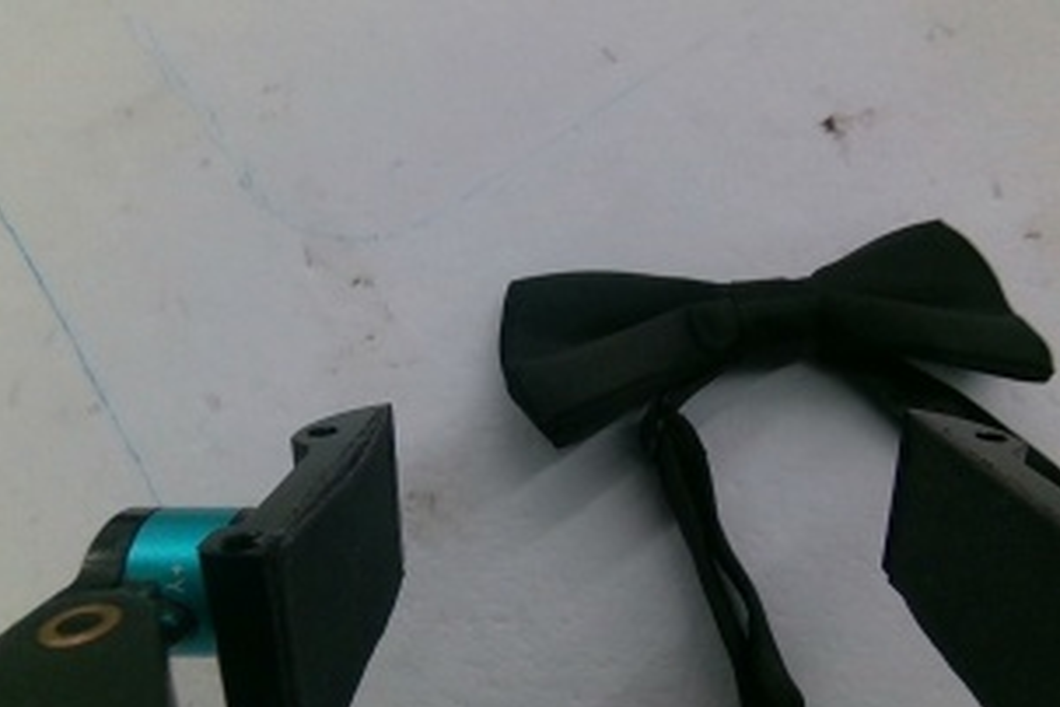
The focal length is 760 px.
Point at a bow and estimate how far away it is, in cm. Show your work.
Pixel: (774, 330)
Edge pixels: (501, 368), (1004, 298)
Apparent span = √((1004 - 501)² + (368 - 298)²) = 508 px
Physical span ≈ 9.8 cm
Distance from the camera = focal length × physical span / apparent span = 760 × 9.8 / 508 = 14.7 cm
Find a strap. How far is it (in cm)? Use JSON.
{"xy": [729, 579], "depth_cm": 14.1}
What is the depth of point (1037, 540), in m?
0.075
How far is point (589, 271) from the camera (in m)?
0.160
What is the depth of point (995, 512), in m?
0.081
